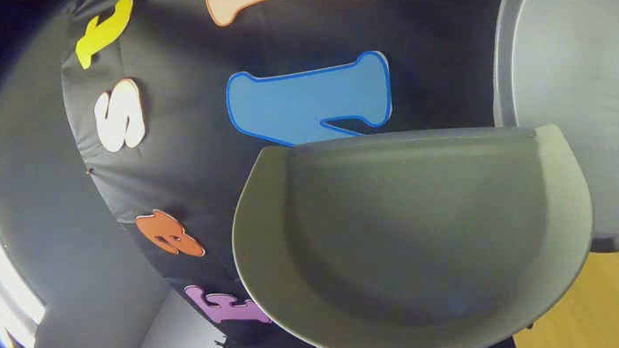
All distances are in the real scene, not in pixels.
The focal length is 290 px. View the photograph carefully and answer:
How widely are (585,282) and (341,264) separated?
43.0cm

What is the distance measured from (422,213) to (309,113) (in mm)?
415

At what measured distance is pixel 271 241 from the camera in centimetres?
17.8

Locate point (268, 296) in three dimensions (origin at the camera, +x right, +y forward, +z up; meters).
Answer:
(-0.026, 0.141, -0.073)

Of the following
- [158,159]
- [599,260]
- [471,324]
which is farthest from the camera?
[158,159]

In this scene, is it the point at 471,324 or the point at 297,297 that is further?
the point at 297,297

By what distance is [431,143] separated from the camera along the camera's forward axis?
174mm

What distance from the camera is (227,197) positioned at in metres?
0.71

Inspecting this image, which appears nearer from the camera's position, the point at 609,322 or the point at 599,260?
the point at 609,322

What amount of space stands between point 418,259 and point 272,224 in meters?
0.10

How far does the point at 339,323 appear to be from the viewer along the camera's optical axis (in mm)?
134

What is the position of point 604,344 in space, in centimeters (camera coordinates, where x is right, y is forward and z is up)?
(40.0, 15.5, -26.4)

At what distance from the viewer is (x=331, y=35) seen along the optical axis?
0.44 metres

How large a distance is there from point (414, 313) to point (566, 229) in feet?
0.33

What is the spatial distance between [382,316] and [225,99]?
1.882 ft

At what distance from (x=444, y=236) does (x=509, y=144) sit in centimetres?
8.4

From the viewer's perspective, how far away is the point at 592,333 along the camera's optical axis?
19.3 cm

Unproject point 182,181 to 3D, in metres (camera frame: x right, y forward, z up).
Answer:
(-0.357, 0.736, -0.007)

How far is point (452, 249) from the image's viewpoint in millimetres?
140

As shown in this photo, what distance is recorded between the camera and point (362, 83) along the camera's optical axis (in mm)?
471

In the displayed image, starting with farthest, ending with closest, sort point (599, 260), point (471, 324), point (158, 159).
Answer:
point (158, 159), point (599, 260), point (471, 324)

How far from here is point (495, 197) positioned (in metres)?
0.14

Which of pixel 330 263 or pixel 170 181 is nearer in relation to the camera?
pixel 330 263
